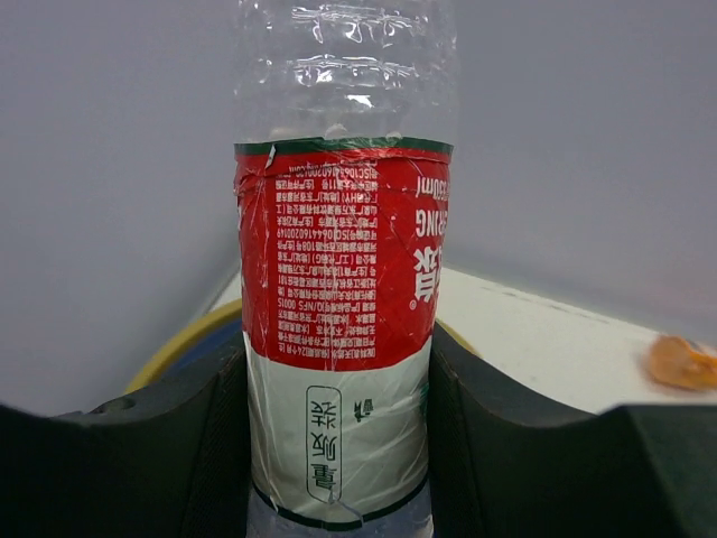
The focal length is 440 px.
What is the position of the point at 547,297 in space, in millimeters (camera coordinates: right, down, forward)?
(298, 41, 715)

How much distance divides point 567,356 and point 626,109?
0.339m

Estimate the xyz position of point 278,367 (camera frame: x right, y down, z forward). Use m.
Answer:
(-0.020, 0.021, 0.098)

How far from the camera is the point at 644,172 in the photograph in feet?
1.814

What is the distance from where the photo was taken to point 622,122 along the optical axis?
0.521m

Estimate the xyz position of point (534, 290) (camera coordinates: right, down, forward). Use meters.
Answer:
(0.281, 0.030, 0.723)

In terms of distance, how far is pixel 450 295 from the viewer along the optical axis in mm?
699

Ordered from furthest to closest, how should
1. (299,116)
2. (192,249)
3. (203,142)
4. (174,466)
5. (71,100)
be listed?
(192,249)
(203,142)
(71,100)
(299,116)
(174,466)

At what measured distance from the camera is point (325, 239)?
0.301 feet

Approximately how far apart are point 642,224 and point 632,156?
0.365 ft

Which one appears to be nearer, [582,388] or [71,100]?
[71,100]

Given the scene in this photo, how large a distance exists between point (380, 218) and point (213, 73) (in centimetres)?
55.6

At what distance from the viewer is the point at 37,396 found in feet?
1.437

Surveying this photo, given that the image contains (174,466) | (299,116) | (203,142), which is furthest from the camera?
(203,142)

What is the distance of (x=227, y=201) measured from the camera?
2.235 feet

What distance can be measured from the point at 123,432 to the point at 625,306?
797mm

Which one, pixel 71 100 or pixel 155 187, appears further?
pixel 155 187

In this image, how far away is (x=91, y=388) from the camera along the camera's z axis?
50.8cm

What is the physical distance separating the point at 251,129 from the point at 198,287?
0.622 meters

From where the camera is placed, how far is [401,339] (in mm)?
99

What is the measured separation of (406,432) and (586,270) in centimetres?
67.6

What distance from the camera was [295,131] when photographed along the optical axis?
0.299ft

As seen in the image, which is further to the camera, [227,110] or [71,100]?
[227,110]
